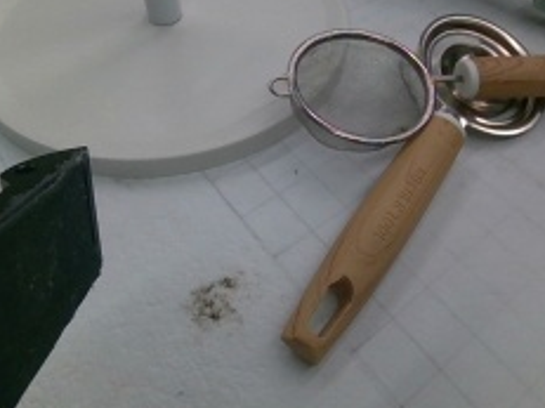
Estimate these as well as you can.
1. how wide is the wooden handle @ (376, 234), more than 3.6 centimeters?
No.
